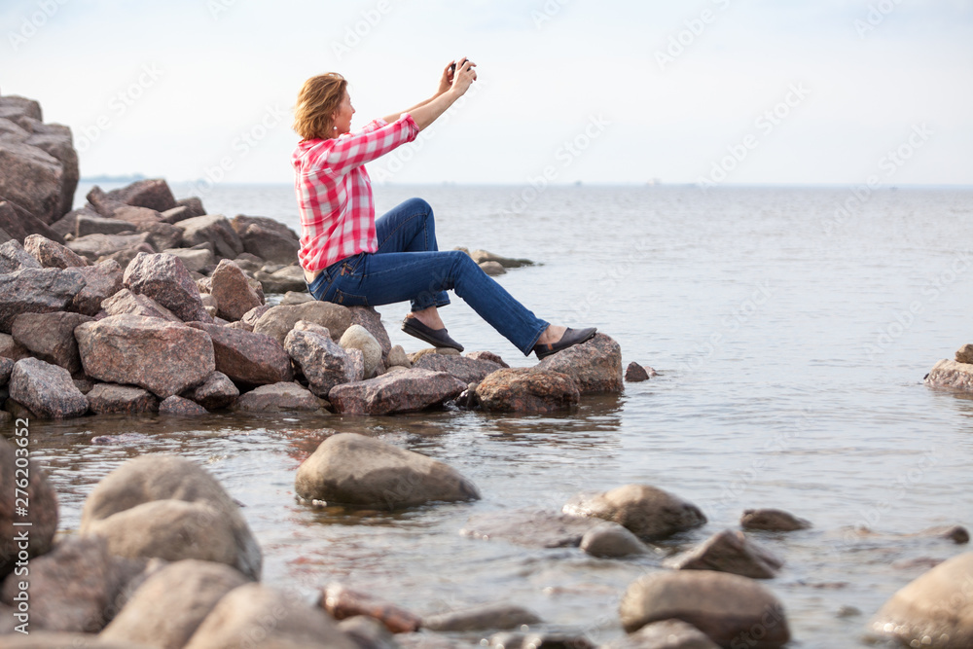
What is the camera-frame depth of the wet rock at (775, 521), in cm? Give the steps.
Edge pixels: (740, 522), (810, 522)
Actual span parallel to the image plane: about 30.6 cm
Span in the image = 810 - 740 = 70 px
Focal length: about 1010 px
Distance from the camera = focal length * actual span / span in the image = 1010 * 30.6 / 70 = 441.5 cm
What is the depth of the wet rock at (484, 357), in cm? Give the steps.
Edge pixels: (466, 354), (509, 366)
Actual span parallel to the image plane: about 37.2 cm
Span in the image = sqrt((509 - 466)^2 + (366 - 354)^2) = 45 px
Distance from the camera = focal length * actual span / span in the image = 1010 * 37.2 / 45 = 834.9 cm
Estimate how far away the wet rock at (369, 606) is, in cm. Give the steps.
Edge pixels: (320, 595), (416, 631)
Actual span parallel to the image plane: about 33.6 cm
Span in the image = sqrt((416 - 320)^2 + (631 - 595)^2) = 103 px
Distance from the camera = focal length * actual span / span in the image = 1010 * 33.6 / 103 = 329.5 cm
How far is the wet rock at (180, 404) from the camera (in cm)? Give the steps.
Edge pixels: (158, 408), (208, 411)
Actual span parallel to the image plane: about 33.8 cm
Span in the image = sqrt((208 - 158)^2 + (411 - 408)^2) = 50 px
Distance from the camera = focal length * actual span / span in the image = 1010 * 33.8 / 50 = 682.8 cm
